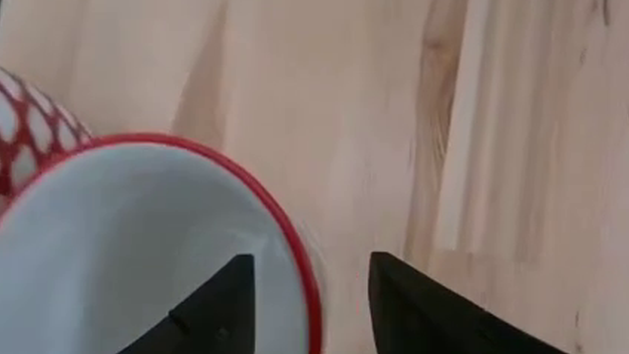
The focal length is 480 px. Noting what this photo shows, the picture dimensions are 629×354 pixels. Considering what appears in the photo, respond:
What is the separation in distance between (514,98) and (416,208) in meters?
0.058

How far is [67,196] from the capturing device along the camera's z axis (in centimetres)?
11.3

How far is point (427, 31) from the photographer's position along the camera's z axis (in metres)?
0.207

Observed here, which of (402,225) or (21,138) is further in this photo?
(402,225)

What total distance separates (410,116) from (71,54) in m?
0.163

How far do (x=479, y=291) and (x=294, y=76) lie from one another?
0.116 m

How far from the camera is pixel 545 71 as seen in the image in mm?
199

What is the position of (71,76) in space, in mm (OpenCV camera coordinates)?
(-118, -49, 224)

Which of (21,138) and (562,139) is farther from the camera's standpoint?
(562,139)

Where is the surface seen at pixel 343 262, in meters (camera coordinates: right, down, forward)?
(0.012, 0.035, 0.199)

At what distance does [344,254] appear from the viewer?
0.199 m

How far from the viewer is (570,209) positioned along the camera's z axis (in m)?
0.191

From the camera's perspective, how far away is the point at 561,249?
0.190 meters

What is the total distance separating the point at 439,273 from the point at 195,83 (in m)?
0.133

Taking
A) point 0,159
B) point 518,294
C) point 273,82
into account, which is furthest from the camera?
point 273,82

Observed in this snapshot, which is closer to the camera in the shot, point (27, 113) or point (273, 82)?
point (27, 113)

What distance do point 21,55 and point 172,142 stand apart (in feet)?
0.586

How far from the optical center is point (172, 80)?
8.57 inches

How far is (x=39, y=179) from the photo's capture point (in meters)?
0.107

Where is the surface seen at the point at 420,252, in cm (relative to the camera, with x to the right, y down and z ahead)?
(4.2, 3.0, 19.6)

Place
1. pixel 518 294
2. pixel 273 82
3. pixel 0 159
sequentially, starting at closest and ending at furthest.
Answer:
pixel 0 159
pixel 518 294
pixel 273 82

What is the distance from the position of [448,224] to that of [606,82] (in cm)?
8.1

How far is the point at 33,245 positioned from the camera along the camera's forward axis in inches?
4.45
